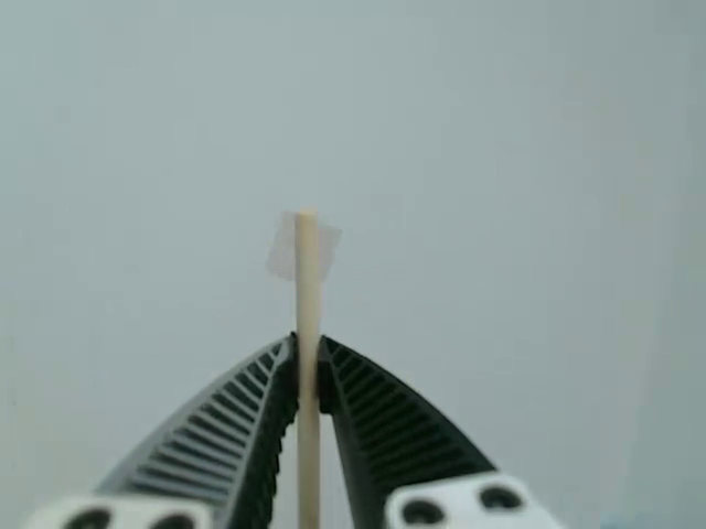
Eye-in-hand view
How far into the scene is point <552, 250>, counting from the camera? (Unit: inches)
18.7 inches, roughly.
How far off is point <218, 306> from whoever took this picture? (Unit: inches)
Somewhere near 15.9 inches.
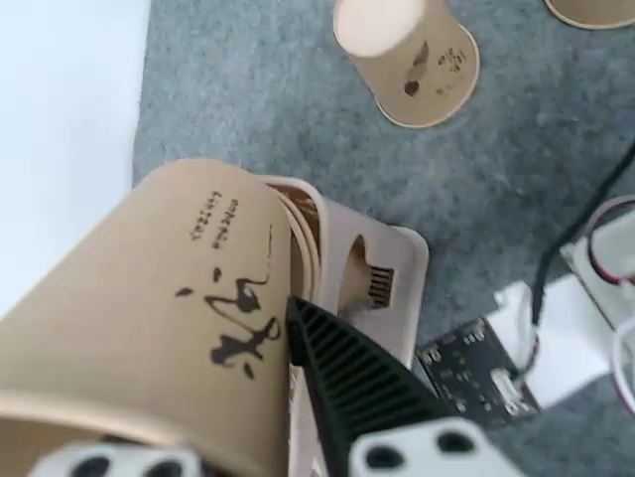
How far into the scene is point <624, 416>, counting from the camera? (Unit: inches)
10.0 inches, roughly.
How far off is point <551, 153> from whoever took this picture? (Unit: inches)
Somewhere near 11.3 inches.
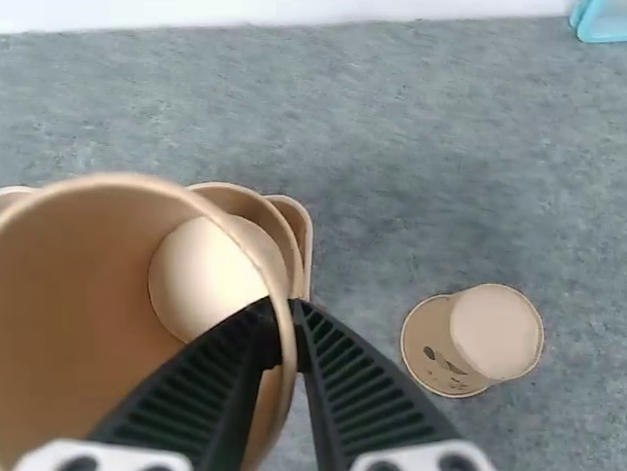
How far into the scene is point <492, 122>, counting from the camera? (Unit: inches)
15.6 inches, roughly.
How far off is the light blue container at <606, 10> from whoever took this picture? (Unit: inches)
Somewhere near 17.2 inches.
